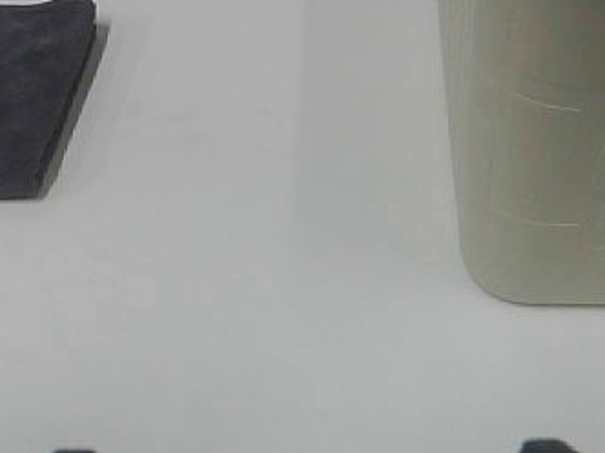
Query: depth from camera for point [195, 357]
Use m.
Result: 0.429m
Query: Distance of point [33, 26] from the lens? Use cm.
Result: 58.7cm
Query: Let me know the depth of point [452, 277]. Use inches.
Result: 18.0in
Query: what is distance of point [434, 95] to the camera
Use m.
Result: 0.556m
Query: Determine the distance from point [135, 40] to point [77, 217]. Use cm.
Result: 15.9cm
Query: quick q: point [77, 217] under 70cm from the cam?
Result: Yes
